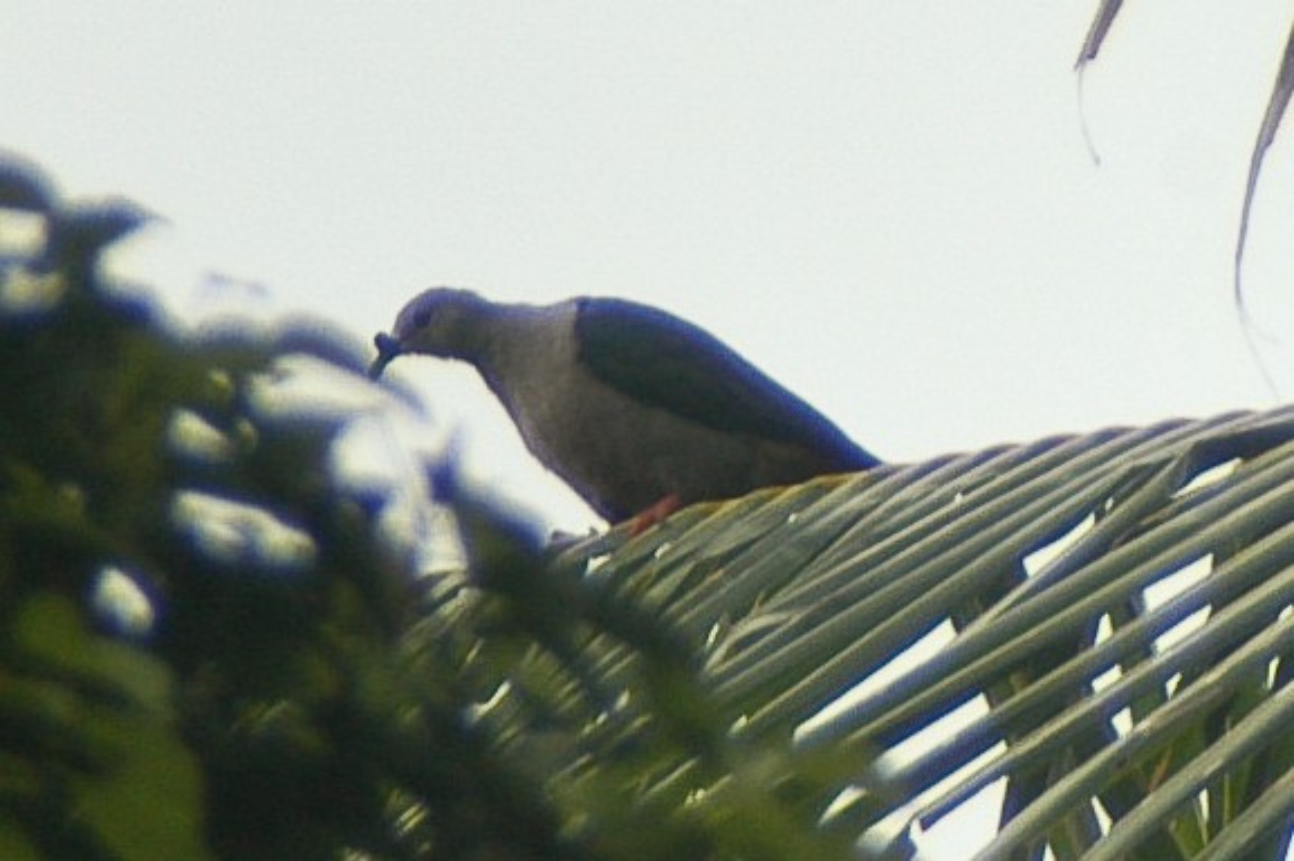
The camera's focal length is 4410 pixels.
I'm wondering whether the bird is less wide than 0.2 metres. Yes.
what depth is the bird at 2.74 metres.
